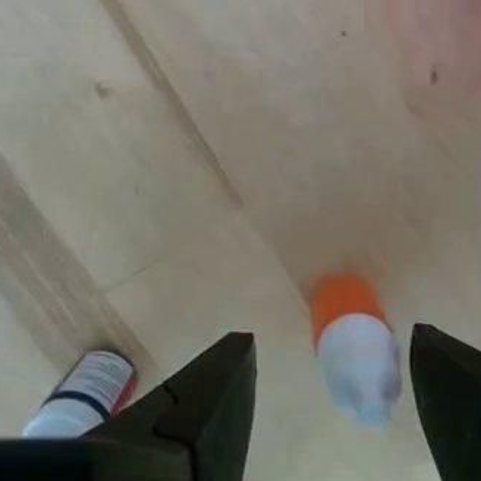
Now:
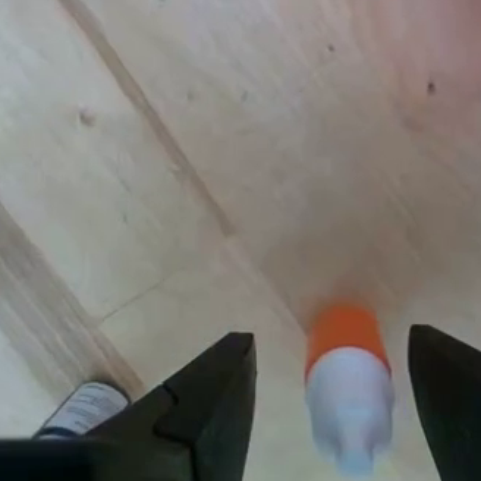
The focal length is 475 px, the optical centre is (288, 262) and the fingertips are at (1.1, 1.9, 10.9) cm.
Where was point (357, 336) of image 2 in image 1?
[361, 303]
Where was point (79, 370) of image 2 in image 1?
[85, 339]
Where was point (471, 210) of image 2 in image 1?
[464, 192]
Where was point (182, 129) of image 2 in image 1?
[198, 106]
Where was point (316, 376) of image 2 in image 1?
[325, 340]
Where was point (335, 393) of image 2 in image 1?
[346, 354]
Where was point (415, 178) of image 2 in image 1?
[416, 160]
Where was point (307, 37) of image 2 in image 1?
[321, 22]
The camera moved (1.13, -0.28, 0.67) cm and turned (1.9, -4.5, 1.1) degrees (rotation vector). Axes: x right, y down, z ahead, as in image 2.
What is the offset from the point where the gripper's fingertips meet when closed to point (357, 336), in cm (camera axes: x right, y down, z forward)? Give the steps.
In image 1: (361, 303)
Lens distortion: small
Without the rotation = (361, 303) rotated by (-1.9, 4.5, -1.1) degrees = (401, 318)
Shift in x = 401 - 357 = 44 px
Pixels from centre = 401 - 288 = 113 px
Depth = (focal length * move right - pixels from centre * move ahead) / shift = (475 * 1.13 - 113 * 0.67) / 44 = (536.75 - 75.71) / 44 = 461.04 / 44 = 10.5 cm
Right of the camera = (x - centre x) * depth / focal length = (357 - 288) * 10.5 / 475 = 1.5 cm
Down from the camera = (y - centre y) * depth / focal length = (336 - 262) * 10.5 / 475 = 1.6 cm
From the fingertips = (right, down, depth) - fingertips = (1.5, 1.6, 10.5) - (1.1, 1.9, 10.9) = (0.4, -0.3, -0.4) cm
If I closed now, would that point be between the fingertips? yes
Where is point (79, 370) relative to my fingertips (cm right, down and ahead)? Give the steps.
In image 1: (85, 339)
Lens distortion: small
Without the rotation = (85, 339) rotated by (-1.9, 4.5, -1.1) degrees = (128, 356)
Shift in x = 128 - 79 = 49 px
Pixels from centre = 128 - 288 = -160 px
Depth = (focal length * move right - pixels from centre * move ahead) / shift = (475 * 1.13 - (-160) * 0.67) / 49 = (536.75 - (-107.2)) / 49 = 643.95 / 49 = 13.1 cm
Right of the camera = (x - centre x) * depth / focal length = (79 - 288) * 13.1 / 475 = -5.8 cm
Down from the camera = (y - centre y) * depth / focal length = (370 - 262) * 13.1 / 475 = 3.0 cm
From the fingertips = (right, down, depth) - fingertips = (-5.8, 3.0, 13.1) - (1.1, 1.9, 10.9) = (-6.9, 1.1, 2.2) cm
If I closed now, would that point be between the fingertips? no
